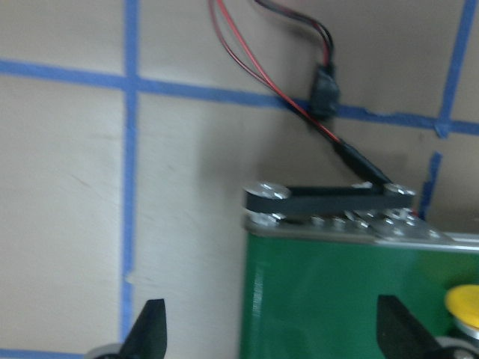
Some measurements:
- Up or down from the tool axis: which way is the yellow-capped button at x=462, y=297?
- The gripper should go down.
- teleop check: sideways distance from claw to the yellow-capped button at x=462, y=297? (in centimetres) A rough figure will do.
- Best guess: 14 cm right.
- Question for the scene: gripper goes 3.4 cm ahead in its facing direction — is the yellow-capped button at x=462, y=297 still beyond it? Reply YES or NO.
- YES
